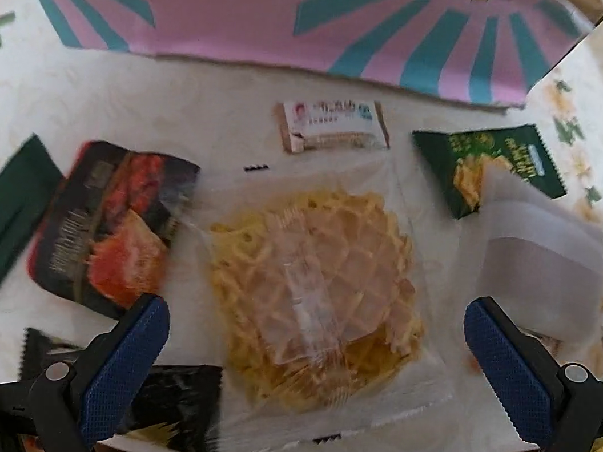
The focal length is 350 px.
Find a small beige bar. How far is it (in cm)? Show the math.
Location: (332, 127)
Edge pixels: (279, 128), (384, 122)
Size in the image = sqrt((384 - 279)^2 + (128 - 122)^2) = 105 px
Real size: about 5.5 cm
Depth = focal length * real size / size in the image = 350 * 5.5 / 105 = 18.3 cm
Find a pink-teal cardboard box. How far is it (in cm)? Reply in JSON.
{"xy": [318, 15], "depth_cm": 15.7}
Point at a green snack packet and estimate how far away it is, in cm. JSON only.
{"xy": [489, 168], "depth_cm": 17.6}
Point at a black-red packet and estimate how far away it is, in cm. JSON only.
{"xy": [107, 220], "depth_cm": 12.8}
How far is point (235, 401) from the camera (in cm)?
12.4
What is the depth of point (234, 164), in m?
0.16
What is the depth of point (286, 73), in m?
0.18
